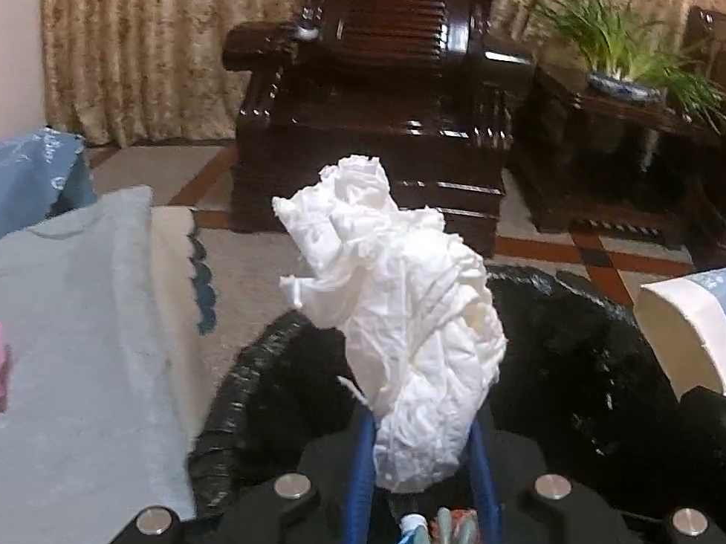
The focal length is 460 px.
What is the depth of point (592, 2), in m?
1.32
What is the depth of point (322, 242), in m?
0.12
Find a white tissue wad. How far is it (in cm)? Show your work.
Position in the image: (403, 288)
Endpoints: (346, 341), (486, 274)
Size in the image = √((486 - 346)² + (341 - 274)²) = 155 px
Actual size ≈ 4.0 cm
Distance from the camera = focal length · actual size / size in the image = 460 · 4.0 / 155 = 11.9 cm
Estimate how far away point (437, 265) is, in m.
0.11
